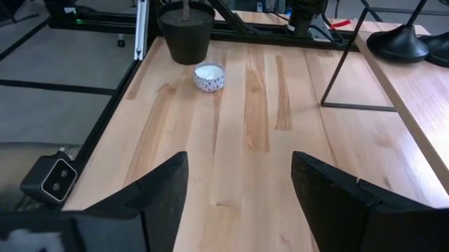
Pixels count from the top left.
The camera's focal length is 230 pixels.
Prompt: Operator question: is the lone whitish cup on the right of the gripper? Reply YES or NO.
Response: NO.

